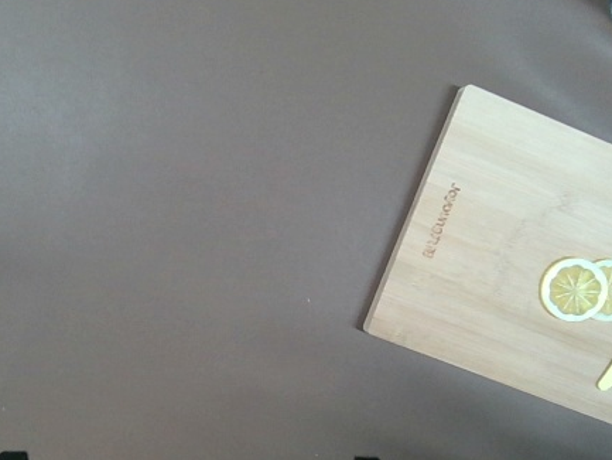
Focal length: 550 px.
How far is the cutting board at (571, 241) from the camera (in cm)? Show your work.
Physical size ≈ 24.0 cm
Edge pixels: (517, 387), (608, 145)
Size in pixels = √((608 - 517)² + (387 - 145)²) = 259 px
Distance = focal length · physical size / size in pixels = 550 · 24.0 / 259 = 51.0 cm
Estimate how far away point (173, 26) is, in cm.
48.3
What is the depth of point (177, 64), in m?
0.486
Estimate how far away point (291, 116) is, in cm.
49.5
